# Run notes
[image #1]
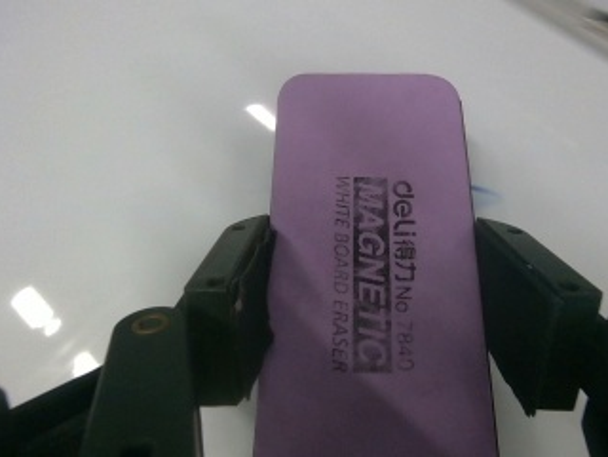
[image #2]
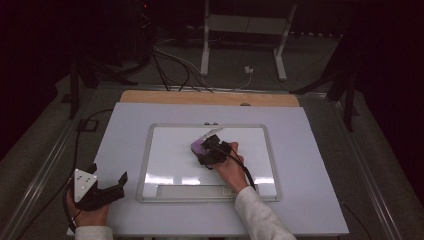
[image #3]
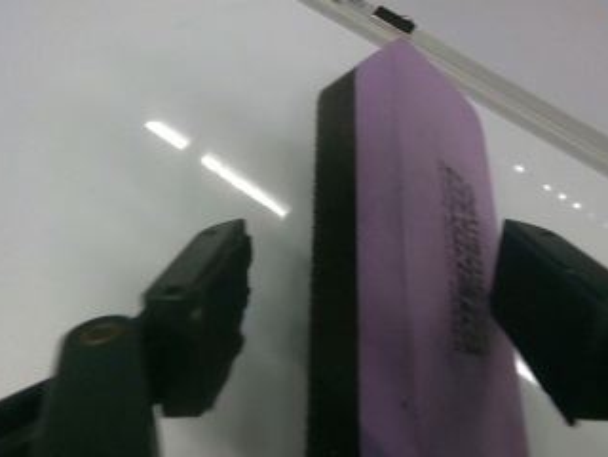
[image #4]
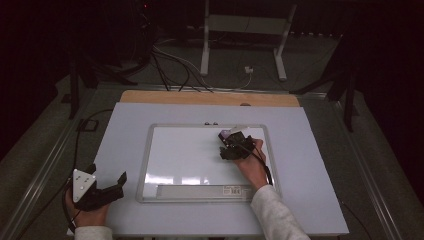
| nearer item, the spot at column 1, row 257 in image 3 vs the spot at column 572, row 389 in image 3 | the spot at column 572, row 389 in image 3 |
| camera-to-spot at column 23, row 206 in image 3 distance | 13.2 cm |
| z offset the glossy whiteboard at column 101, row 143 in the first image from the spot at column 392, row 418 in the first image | 6.6 cm |
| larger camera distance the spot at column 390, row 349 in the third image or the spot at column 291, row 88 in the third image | the spot at column 291, row 88 in the third image |
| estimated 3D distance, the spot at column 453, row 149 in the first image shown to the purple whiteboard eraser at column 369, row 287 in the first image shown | 3.7 cm |
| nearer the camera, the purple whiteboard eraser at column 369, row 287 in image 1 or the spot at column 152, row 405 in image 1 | the spot at column 152, row 405 in image 1 |
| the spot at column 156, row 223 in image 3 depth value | 13.3 cm |
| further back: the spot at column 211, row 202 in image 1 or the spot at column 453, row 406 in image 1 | the spot at column 211, row 202 in image 1 |
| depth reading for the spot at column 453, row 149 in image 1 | 9.2 cm |
